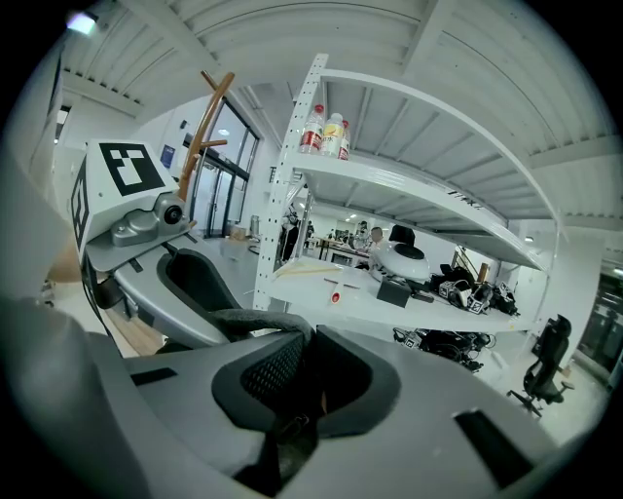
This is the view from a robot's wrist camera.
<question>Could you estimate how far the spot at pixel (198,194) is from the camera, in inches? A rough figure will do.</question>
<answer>149</answer>
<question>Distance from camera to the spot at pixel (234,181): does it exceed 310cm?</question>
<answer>yes</answer>
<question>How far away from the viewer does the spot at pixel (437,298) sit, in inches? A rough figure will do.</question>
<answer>25</answer>
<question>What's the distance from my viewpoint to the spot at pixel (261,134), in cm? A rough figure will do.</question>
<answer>511</answer>
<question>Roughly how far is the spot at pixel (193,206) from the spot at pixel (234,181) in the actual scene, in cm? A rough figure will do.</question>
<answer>191</answer>
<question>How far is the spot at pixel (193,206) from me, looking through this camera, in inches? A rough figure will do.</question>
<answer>146</answer>
